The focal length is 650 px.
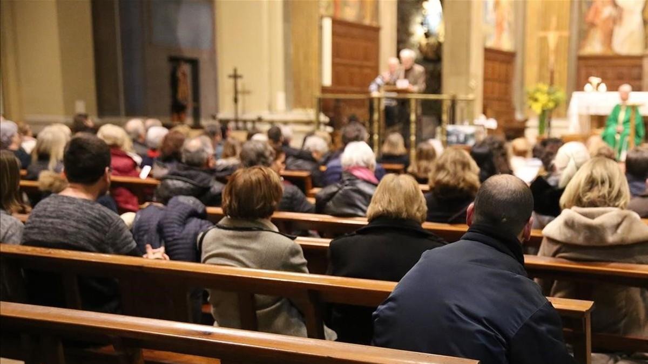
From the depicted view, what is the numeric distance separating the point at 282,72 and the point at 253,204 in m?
8.62

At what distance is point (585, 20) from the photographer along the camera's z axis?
14789mm

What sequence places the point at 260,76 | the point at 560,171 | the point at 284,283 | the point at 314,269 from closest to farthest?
the point at 284,283 → the point at 314,269 → the point at 560,171 → the point at 260,76

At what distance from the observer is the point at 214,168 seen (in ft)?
17.8

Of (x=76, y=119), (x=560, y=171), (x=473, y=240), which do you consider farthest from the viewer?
(x=76, y=119)

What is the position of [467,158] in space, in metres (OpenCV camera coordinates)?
(0.88, -0.14, 4.01)

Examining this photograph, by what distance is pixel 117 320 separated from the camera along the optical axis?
2076 millimetres

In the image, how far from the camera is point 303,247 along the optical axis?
11.0ft

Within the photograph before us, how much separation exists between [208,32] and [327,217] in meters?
15.0

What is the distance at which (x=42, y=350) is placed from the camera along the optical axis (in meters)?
2.29

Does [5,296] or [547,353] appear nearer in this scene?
[547,353]

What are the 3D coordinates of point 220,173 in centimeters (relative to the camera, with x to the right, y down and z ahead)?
(-83, -7, 526)

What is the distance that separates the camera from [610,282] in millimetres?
2844

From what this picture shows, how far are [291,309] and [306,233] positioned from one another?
1683 millimetres

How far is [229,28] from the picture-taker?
11328mm

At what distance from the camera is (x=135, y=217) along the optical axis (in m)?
3.88

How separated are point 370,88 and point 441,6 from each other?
8.34 metres

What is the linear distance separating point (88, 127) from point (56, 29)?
220 inches

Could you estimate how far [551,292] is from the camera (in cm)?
330

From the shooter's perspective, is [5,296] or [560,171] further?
[560,171]

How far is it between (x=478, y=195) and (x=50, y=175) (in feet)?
9.87

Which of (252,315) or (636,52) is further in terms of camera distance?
(636,52)

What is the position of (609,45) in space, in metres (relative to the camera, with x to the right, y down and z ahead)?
(6.40, -3.07, 14.64)
